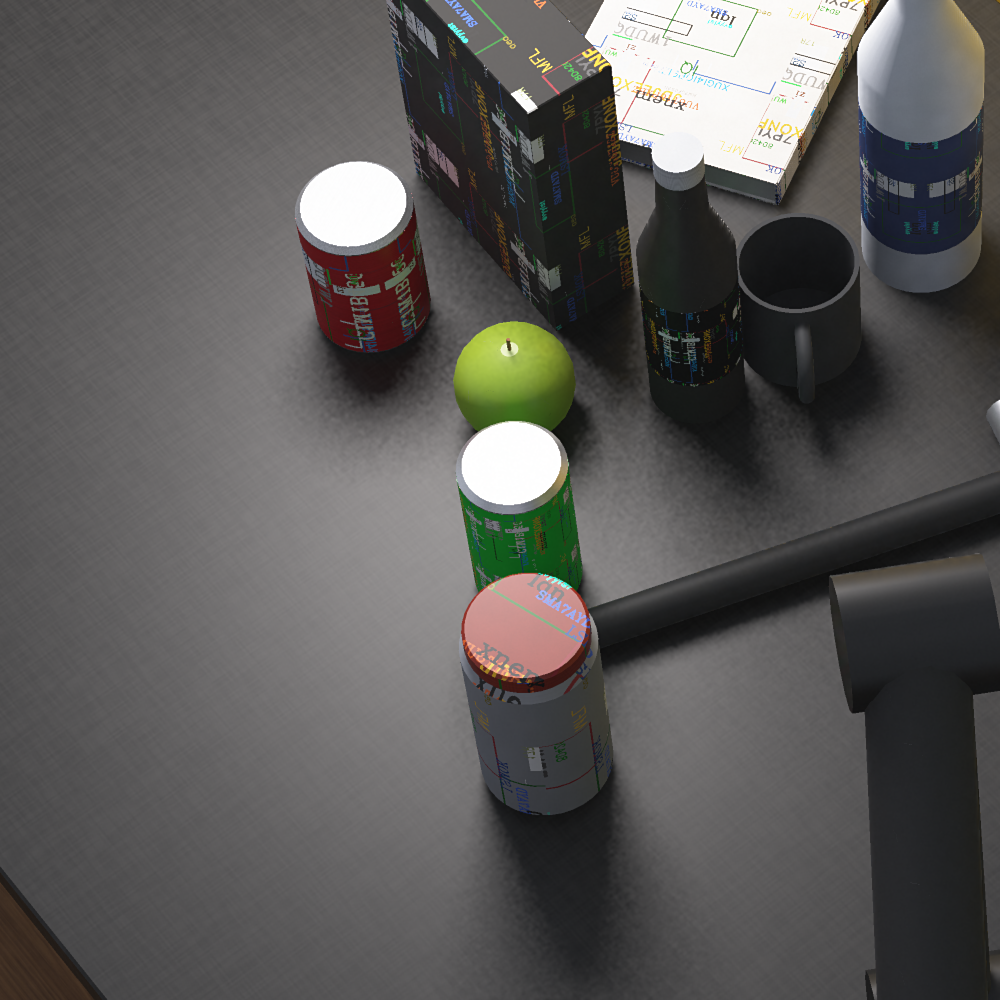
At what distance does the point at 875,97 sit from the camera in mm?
2307

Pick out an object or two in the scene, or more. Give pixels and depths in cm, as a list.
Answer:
- bottle (689, 291): 229.3 cm

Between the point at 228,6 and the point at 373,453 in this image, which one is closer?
the point at 373,453

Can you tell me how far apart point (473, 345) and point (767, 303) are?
0.182m

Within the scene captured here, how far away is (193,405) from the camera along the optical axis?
96.42 inches

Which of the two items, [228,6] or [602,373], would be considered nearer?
[602,373]

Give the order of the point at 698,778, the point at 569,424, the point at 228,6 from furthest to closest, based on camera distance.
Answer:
1. the point at 228,6
2. the point at 569,424
3. the point at 698,778

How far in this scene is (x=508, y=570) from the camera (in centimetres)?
229.0

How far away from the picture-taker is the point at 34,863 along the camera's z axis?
2.274 m

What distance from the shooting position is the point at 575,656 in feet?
7.024

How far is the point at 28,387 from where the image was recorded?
2.469 meters

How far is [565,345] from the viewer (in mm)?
2449

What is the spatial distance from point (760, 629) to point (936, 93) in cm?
33.6

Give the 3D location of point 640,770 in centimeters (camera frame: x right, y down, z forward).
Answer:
(8.3, 15.9, 227.1)

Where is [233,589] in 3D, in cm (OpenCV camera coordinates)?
(-16.3, 5.5, 236.8)

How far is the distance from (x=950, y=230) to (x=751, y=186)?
0.155 meters

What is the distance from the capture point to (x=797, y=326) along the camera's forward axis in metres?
2.357

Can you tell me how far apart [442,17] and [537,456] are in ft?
0.917
